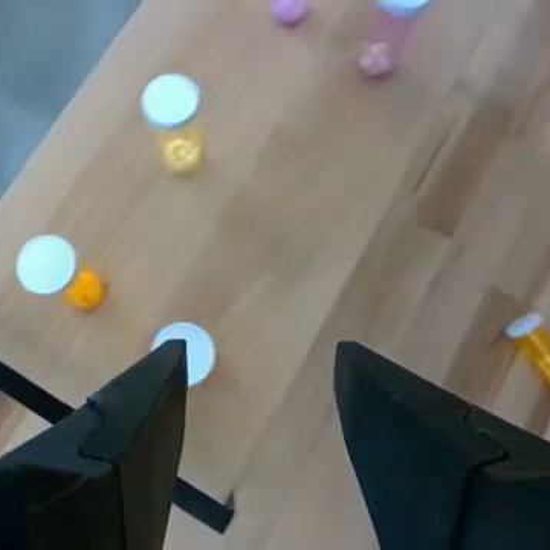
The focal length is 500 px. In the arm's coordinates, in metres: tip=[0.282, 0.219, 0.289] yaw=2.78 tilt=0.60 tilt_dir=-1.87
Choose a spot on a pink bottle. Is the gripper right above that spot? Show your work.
Pink bottle: pixel (382, 48)
Spot straight below the gripper: (259, 388)
Offset right in the image ≈ 0.078 m
Offset up in the image ≈ 0.198 m
Image right, in the arm's axes = (cos(yaw), sin(yaw)) = (cos(2.78), sin(2.78)) = (-0.935, 0.354)
Image up, in the arm's axes = (-sin(yaw), cos(yaw)) = (-0.354, -0.935)
Move = offset right × image right + offset up × image up = 0.078 × (-0.935, 0.354) + 0.198 × (-0.354, -0.935) = (-0.143, -0.158) m
Target = tip + move = (0.282, 0.219) + (-0.143, -0.158) = (0.139, 0.061) m
Length of the move = √((-0.143)² + (-0.158)²) = 0.213 m
Lined up (within 0.02 m)? 0.213 ≥ 0.02, so no
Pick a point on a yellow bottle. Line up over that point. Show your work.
Yellow bottle: pixel (538, 344)
Spot straight below the gripper: (259, 388)
Offset right in the image ≈ 0.224 m
Offset up in the image ≈ 0.037 m
Image right, in the arm's axes = (cos(yaw), sin(yaw)) = (cos(2.78), sin(2.78)) = (-0.935, 0.354)
Image up, in the arm's axes = (-sin(yaw), cos(yaw)) = (-0.354, -0.935)
Move = offset right × image right + offset up × image up = 0.224 × (-0.935, 0.354) + 0.037 × (-0.354, -0.935) = (-0.223, 0.045) m
Target = tip + move = (0.282, 0.219) + (-0.223, 0.045) = (0.059, 0.264) m
Length of the move = √((-0.223)² + 0.045²) = 0.227 m
Already lined up (within 0.02 m)? 0.227 ≥ 0.02, so no
